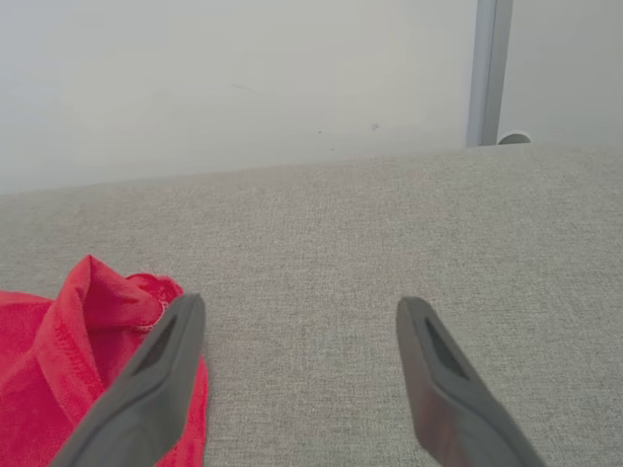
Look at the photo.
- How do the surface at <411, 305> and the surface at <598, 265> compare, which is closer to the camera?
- the surface at <411, 305>
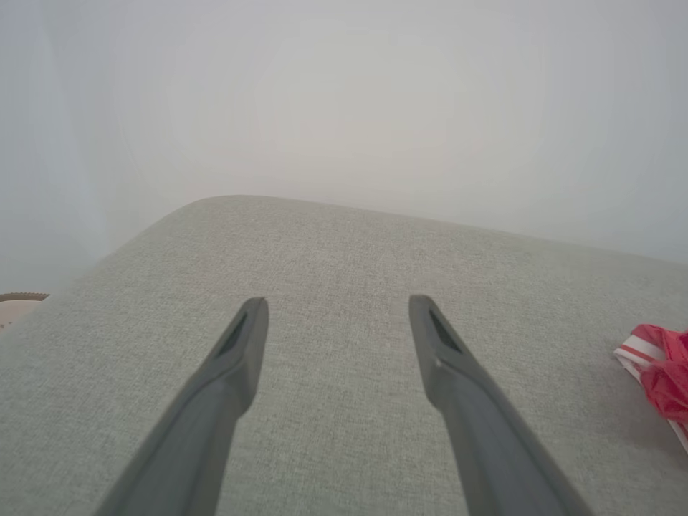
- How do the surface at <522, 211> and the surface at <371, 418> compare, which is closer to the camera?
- the surface at <371, 418>
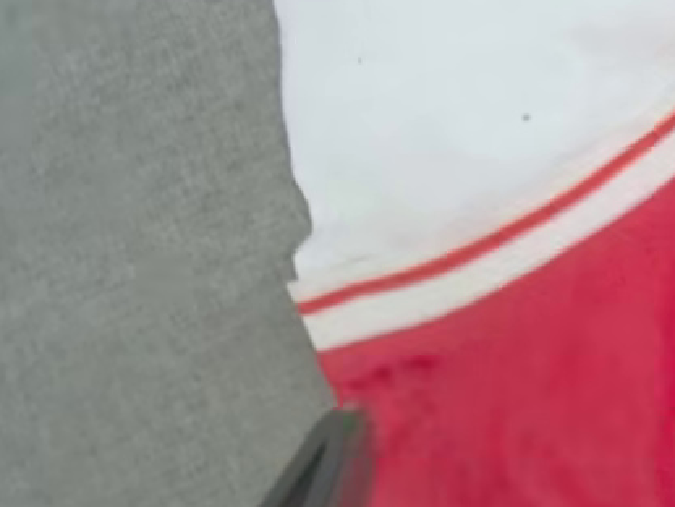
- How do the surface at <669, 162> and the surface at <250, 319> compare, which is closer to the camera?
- the surface at <669, 162>
